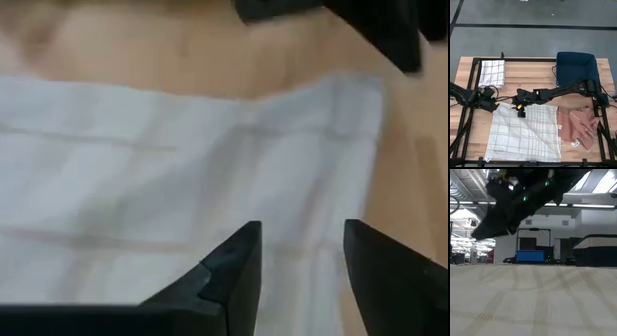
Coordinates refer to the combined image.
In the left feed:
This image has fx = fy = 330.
fingertips to the cloth at pixel column 101, row 172 along approach axis: 10 centimetres
the cloth at pixel column 101, row 172 L/R: left
